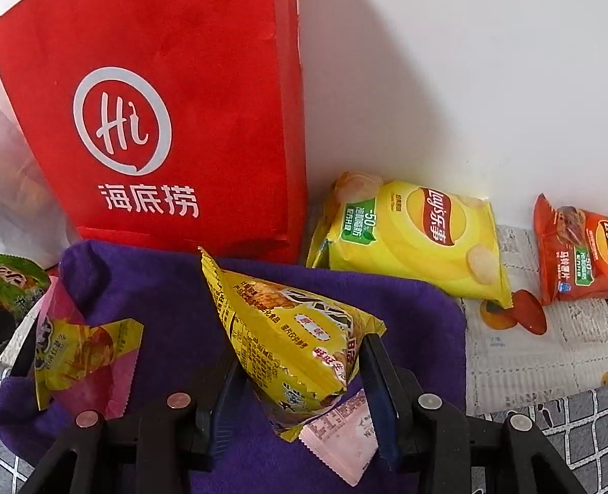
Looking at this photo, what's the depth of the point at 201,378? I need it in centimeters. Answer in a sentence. The point at 201,378 has a depth from the camera of 8.8 cm.
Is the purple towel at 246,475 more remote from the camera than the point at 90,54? Yes
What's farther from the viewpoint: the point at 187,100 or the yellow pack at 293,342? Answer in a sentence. Out of the point at 187,100 and the yellow pack at 293,342, the one further from the camera is the point at 187,100.
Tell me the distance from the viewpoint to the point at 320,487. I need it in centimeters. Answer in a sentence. From where the picture was taken, the point at 320,487 is about 15.3 cm away.
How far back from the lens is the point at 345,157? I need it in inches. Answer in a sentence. The camera is separated from the point at 345,157 by 11.6 in.
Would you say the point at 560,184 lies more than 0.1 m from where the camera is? Yes
